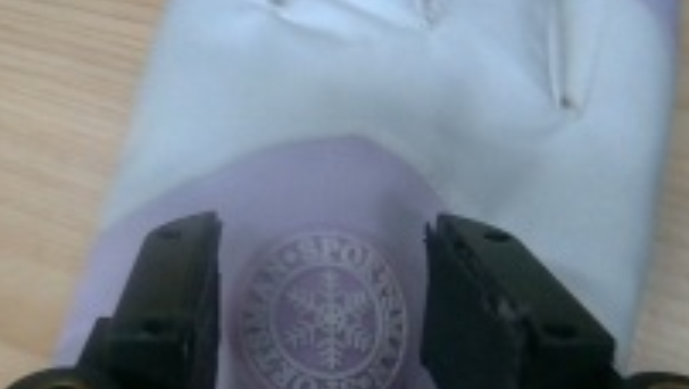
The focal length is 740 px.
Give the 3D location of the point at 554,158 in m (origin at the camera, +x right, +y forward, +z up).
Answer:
(0.032, 0.121, 0.005)

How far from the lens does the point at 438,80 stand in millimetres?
126

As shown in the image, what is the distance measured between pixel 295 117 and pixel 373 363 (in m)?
0.04

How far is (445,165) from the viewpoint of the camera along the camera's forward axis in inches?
4.59

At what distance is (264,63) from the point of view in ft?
0.43

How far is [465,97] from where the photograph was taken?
124mm

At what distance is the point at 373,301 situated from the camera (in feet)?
0.33

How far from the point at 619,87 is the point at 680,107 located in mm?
59

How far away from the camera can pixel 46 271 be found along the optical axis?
0.533ft

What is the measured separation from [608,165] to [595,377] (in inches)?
2.17

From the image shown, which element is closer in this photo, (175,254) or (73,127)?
(175,254)

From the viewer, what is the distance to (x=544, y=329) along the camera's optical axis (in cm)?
7.6

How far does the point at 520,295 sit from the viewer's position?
3.18 inches

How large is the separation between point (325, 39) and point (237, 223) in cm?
4.0

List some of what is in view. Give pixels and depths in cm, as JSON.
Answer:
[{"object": "snowflake badge", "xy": [322, 329], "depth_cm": 9.9}]

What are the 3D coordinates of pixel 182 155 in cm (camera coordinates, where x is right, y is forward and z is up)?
(-2.8, 12.6, 0.7)

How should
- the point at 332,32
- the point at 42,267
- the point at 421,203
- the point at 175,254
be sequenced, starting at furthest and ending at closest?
1. the point at 42,267
2. the point at 332,32
3. the point at 421,203
4. the point at 175,254

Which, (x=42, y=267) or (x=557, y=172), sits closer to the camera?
(x=557, y=172)
